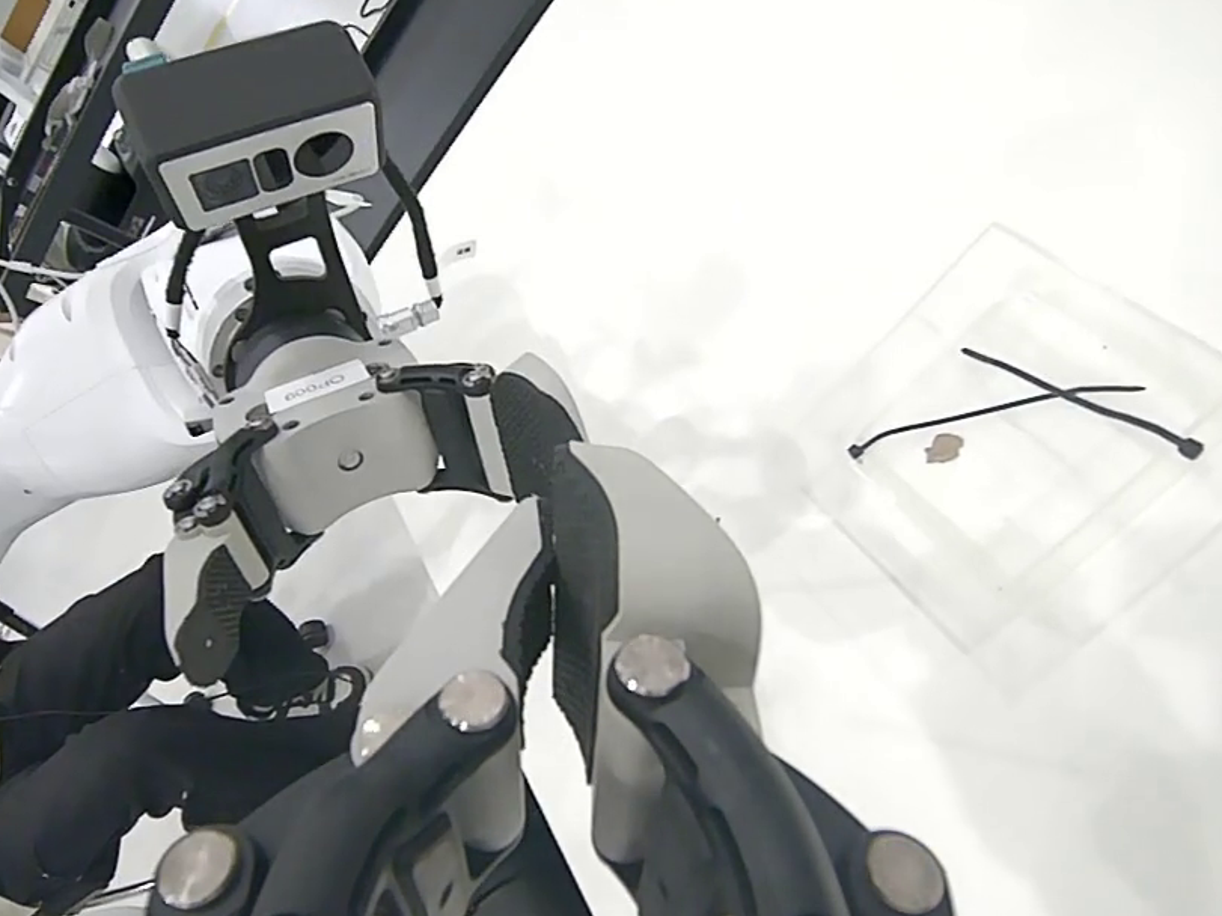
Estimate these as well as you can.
the tray width, estimated ... 12.7 cm
camera range to the tray ... 25.2 cm
